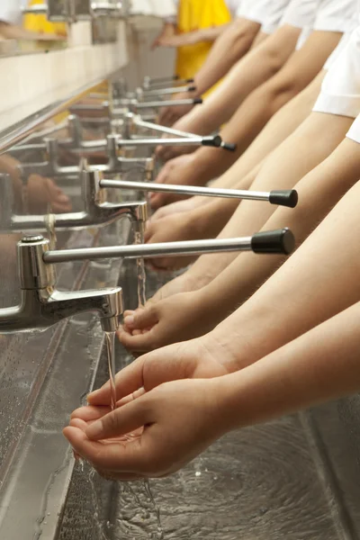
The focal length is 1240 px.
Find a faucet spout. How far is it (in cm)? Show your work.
Position in the image: (88, 214)
Edge pixels: (9, 227), (144, 202)
Apparent size = sqrt((144 - 9)**2 + (227 - 202)**2) = 137 px
Actual size ~ 13.7 cm
Depth = focal length * actual size / apparent size = 1240 * 13.7 / 137 = 124.0 cm
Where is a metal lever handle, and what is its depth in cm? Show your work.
Position in the image: (182, 248)
Edge pixels: (43, 257), (293, 241)
Apparent size = sqrt((293 - 43)**2 + (257 - 241)**2) = 251 px
Actual size ~ 18.5 cm
Depth = focal length * actual size / apparent size = 1240 * 18.5 / 251 = 91.4 cm
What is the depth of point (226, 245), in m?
0.91
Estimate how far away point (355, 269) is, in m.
0.95
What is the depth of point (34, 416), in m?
1.07
